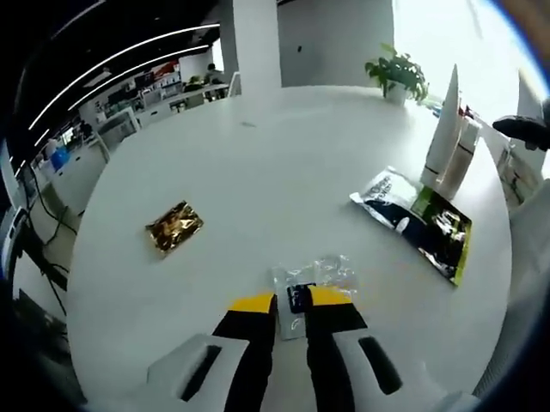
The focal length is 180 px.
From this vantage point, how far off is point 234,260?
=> 14.8 cm from the camera.
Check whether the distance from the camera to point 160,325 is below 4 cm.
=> no
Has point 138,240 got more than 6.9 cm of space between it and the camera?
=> yes
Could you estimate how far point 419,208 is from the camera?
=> Maybe 16.9 cm.
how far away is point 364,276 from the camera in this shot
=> Roughly 12.8 cm from the viewpoint.
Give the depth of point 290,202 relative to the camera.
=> 19.6 cm.
